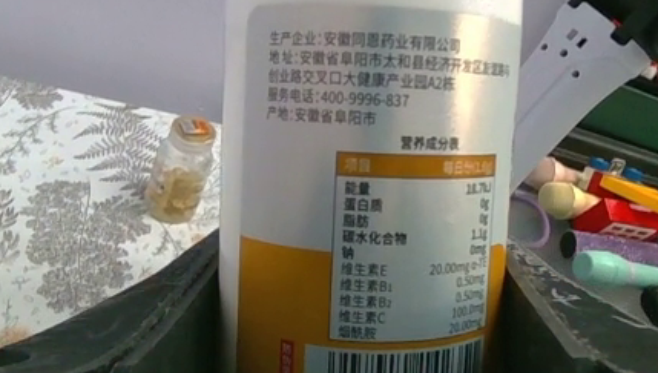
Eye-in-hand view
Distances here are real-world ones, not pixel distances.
Input: Let me check the distance from point column 428, row 358 to point column 256, row 355. A rough figure will do.
Output: Roughly 26 millimeters
Input: For this image, is point column 571, row 123 less than 400 millimeters away from the camera? True or false?
Output: False
Input: Who's farther from the camera here, point column 537, row 293 or point column 531, row 62?
Output: Point column 531, row 62
Input: How far from point column 537, row 293 is point column 444, row 257? A rough figure will do.
Output: Roughly 17 millimeters
Input: depth from camera for point column 256, row 355
A rough figure will do.
Output: Roughly 101 millimeters
Input: Estimate the real-world distance between point column 531, row 62 and point column 571, row 123. A rough figure will do.
Output: Roughly 54 millimeters
Input: depth from camera for point column 428, row 358
A rough figure will do.
Output: Roughly 96 millimeters
